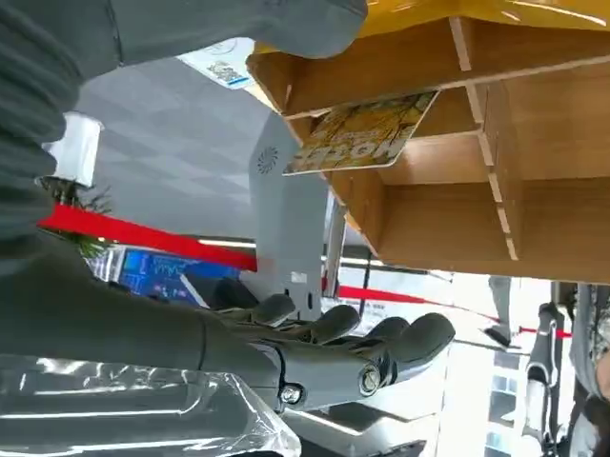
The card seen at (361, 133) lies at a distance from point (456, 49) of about 50 mm.
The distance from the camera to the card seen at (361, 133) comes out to 171 mm.
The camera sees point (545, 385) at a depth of 1704 mm.
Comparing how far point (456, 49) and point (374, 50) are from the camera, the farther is point (374, 50).
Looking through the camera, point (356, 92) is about 190 mm away.
